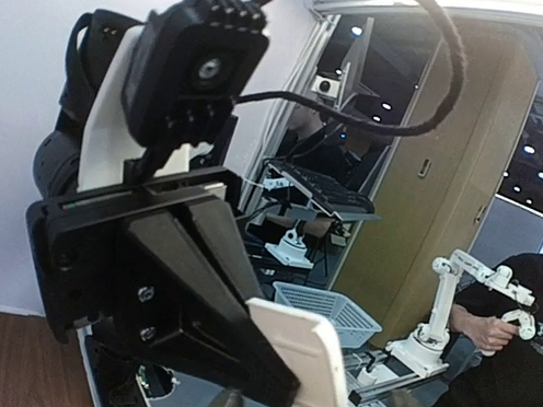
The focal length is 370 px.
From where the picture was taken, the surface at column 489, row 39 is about 2449 mm away.
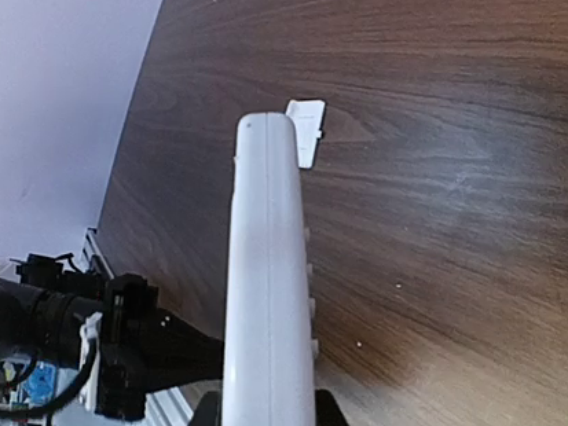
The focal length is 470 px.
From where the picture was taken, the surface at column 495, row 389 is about 184 mm away.
